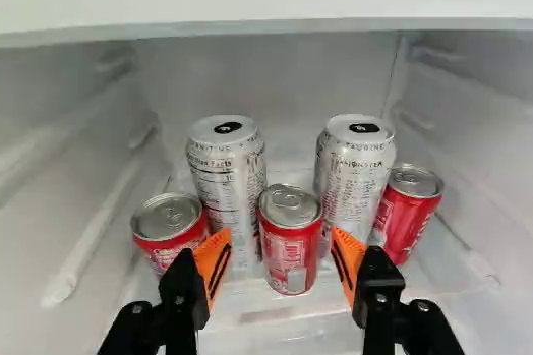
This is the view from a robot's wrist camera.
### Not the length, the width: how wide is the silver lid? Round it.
5 cm.

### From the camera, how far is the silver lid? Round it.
20 cm.

